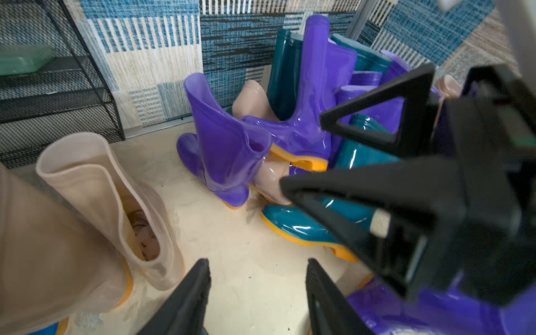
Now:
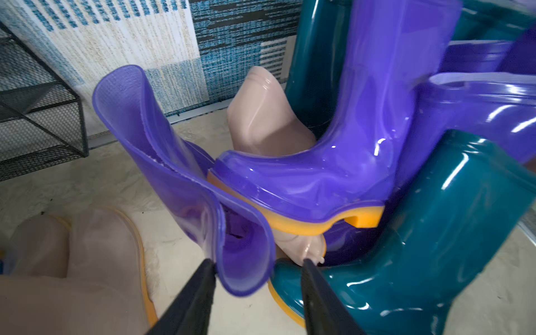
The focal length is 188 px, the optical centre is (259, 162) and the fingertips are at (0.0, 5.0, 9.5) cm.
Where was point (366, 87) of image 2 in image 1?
[311, 90]
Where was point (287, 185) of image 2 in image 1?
[276, 131]
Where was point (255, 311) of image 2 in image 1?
[252, 246]
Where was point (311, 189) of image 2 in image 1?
[287, 135]
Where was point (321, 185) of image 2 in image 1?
[292, 135]
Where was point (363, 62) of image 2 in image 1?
[309, 77]
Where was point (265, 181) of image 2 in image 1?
[265, 127]
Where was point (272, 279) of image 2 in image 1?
[264, 212]
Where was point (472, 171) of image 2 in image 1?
[367, 134]
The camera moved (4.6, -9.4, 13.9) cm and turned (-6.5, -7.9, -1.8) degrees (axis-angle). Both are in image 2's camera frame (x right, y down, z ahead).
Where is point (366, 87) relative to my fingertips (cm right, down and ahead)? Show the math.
Match in image 1: (311, 90)
Lens distortion: small, but non-square pixels can throw off triangulation
Depth ≈ 18.7 cm
Right of the camera ≈ 10.7 cm
Down from the camera ≈ -7.0 cm
Offset = (right, down, depth) − fingertips = (10.7, -7.0, 18.7) − (0.0, 5.0, 9.5) = (10.7, -12.0, 9.2) cm
Between the fingers? no
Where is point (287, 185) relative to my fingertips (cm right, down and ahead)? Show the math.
Match in image 1: (276, 131)
Lens distortion: small
With the camera's turn undone = (276, 131) rotated by (6.5, 7.9, 1.8) degrees = (305, 109)
Parallax in y = 109 − 185 = -76 px
Pixels from centre = 109 − 162 = -53 px
Depth = (focal length × move down − pixels from centre × move ahead) / parallax = (188 × (-9.4) − (-53) × 13.9) / (-76) = (-1767.2 − (-736.7)) / (-76) = -1030.5 / (-76) = 13.6 cm
Right of the camera = (x − centre x) × depth / focal length = (287 − 259) × 13.6 / 188 = 2.0 cm
Down from the camera = (y − centre y) × depth / focal length = (185 − 162) × 13.6 / 188 = 1.7 cm
Offset = (right, down, depth) − fingertips = (2.0, 1.7, 13.6) − (0.0, 5.0, 9.5) = (2.0, -3.3, 4.1) cm
Between the fingers? no
